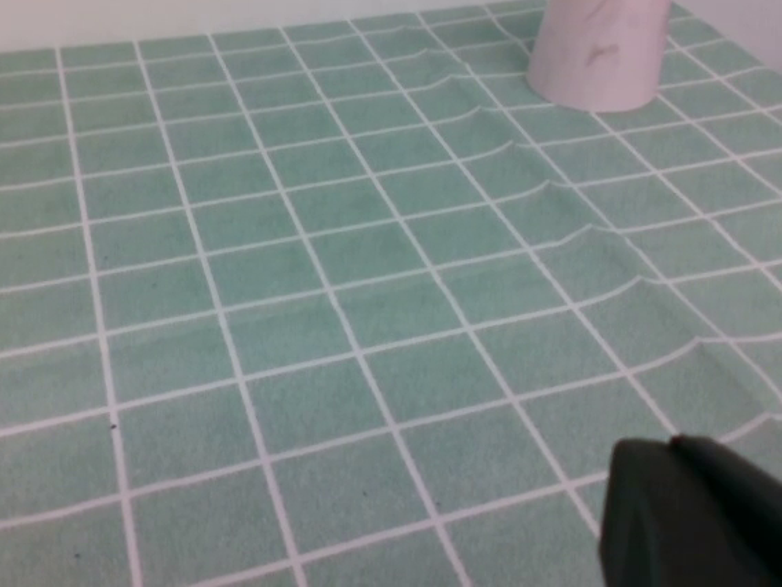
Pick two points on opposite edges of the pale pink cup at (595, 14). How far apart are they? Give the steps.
Physical size ~ 6.3 cm
Endpoints: (546, 5), (667, 27)
Size in pixels = sqrt((667 - 546)**2 + (27 - 5)**2) = 123 px
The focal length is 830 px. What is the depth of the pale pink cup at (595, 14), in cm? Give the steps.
Depth = focal length * physical size / size in pixels = 830 * 6.3 / 123 = 42.5 cm
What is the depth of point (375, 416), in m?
0.290
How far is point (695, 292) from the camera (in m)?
0.345
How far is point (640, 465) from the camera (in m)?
0.103
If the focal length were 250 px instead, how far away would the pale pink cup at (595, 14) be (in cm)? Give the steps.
Depth = focal length * physical size / size in pixels = 250 * 6.3 / 123 = 12.8 cm
